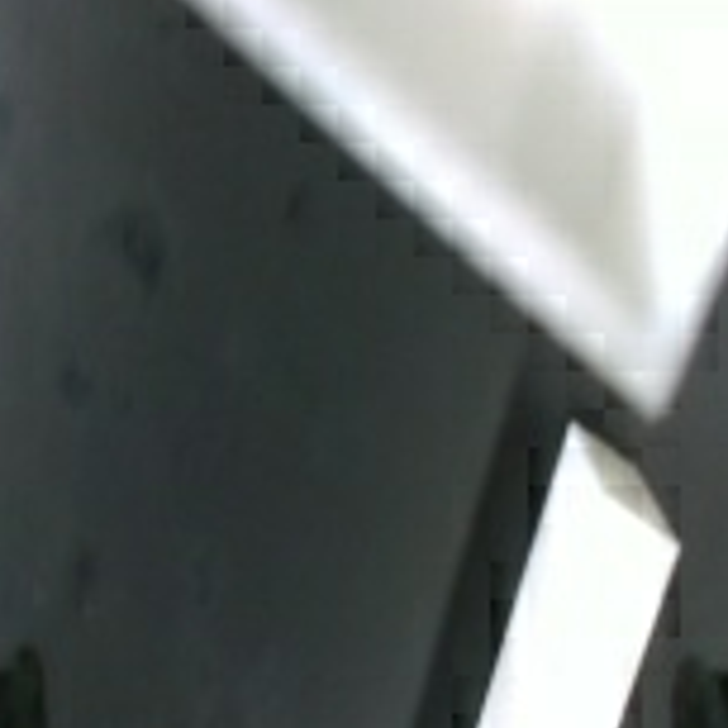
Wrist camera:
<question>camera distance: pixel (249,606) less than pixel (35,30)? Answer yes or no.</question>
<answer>No</answer>
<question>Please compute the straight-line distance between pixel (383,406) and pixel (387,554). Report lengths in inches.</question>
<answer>1.1</answer>
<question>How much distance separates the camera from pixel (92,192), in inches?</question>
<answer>8.1</answer>
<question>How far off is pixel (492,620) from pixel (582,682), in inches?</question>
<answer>1.3</answer>
